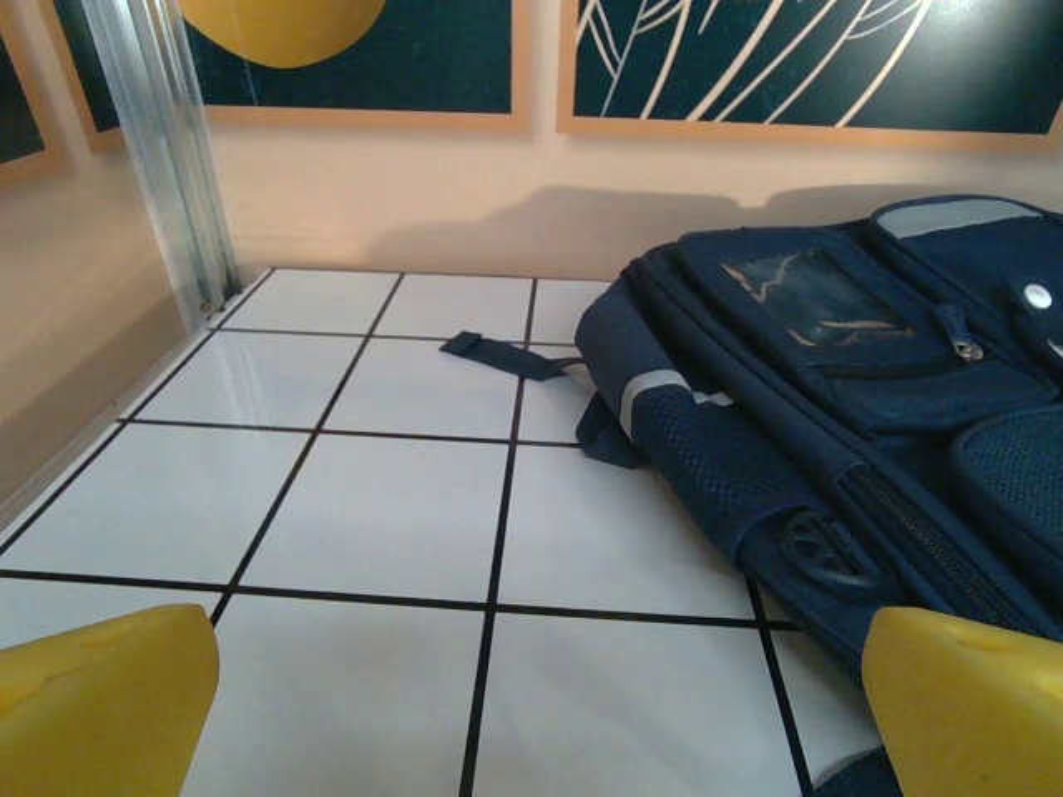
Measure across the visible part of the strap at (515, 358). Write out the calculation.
Physical span ≈ 7.4 cm
Edge pixels: (447, 343), (563, 370)
Span in the image = √((563 - 447)² + (370 - 343)²) = 119 px
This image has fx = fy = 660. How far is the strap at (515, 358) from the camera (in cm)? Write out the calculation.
Depth = focal length · physical span / span in the image = 660 · 7.4 / 119 = 41.0 cm
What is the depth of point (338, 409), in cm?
34.6
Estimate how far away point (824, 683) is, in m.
0.218
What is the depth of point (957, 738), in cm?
7.6
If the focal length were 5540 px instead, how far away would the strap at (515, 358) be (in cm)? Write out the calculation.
Depth = focal length · physical span / span in the image = 5540 · 7.4 / 119 = 344.5 cm
